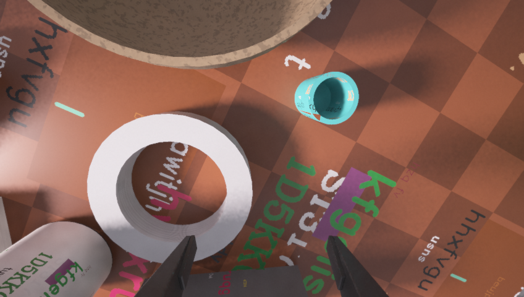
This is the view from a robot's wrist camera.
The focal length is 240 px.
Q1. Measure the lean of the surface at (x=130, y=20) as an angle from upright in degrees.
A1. 37

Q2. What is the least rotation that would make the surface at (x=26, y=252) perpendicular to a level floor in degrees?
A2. 0

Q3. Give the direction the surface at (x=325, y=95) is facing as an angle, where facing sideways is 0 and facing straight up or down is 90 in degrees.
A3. 90

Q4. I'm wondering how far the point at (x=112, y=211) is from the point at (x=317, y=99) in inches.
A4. 6.7

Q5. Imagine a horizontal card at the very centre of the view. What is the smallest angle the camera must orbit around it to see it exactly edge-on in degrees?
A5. 76

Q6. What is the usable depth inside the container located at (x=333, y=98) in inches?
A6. 1.4

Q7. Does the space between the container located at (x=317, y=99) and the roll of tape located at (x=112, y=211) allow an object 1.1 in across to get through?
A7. Yes.

